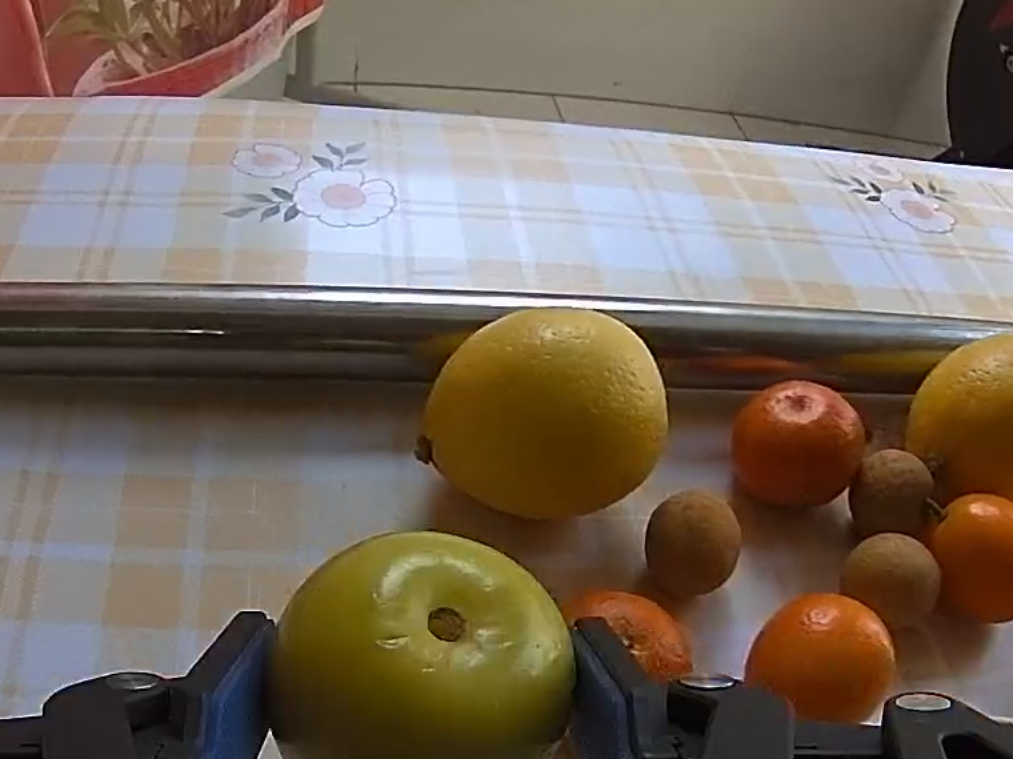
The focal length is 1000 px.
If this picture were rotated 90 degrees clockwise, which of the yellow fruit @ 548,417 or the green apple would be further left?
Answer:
the green apple
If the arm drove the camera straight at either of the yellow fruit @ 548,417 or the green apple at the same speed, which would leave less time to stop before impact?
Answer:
the green apple
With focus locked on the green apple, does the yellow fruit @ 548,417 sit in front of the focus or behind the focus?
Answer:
behind the focus
